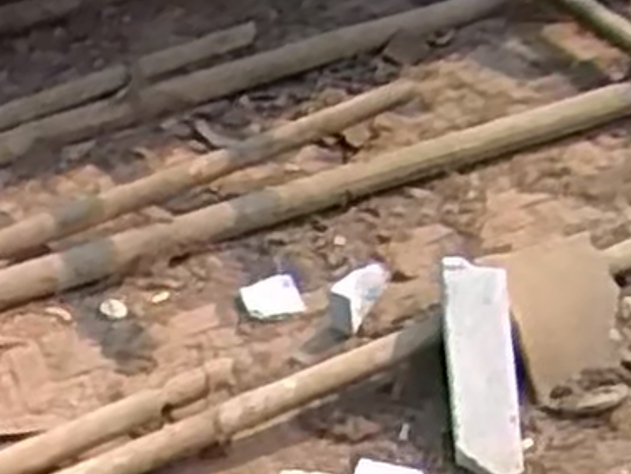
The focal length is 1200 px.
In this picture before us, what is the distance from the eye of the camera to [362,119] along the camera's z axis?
1.882 meters

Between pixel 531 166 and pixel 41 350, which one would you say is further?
pixel 531 166

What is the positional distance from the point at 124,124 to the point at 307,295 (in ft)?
1.778

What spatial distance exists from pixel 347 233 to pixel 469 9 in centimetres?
71.1

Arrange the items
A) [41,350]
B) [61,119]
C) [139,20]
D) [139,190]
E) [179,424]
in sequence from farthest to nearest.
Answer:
[139,20] → [61,119] → [139,190] → [41,350] → [179,424]

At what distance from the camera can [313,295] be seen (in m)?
1.671

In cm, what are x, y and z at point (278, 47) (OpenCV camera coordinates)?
(-6.6, -33.9, 214.7)

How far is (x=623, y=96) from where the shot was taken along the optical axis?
1.985 meters

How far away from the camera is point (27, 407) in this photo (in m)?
1.539

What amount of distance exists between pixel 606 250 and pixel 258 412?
54.5 centimetres

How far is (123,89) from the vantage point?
2036mm

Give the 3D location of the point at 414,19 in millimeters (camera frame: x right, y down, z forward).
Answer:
(183, -406, 2256)

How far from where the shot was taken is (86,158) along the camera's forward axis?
2004 mm

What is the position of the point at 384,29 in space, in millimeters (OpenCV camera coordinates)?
(127, -388, 2256)

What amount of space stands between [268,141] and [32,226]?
385mm

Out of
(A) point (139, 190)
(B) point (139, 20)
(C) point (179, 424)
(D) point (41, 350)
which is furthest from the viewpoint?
(B) point (139, 20)

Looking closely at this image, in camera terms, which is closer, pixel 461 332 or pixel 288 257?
pixel 461 332

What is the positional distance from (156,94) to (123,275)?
18.42 inches

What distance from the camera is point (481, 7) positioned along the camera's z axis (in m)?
2.292

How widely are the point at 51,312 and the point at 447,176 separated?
639 mm

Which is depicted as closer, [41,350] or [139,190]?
[41,350]

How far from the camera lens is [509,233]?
1.773m

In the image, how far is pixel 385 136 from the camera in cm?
194.8
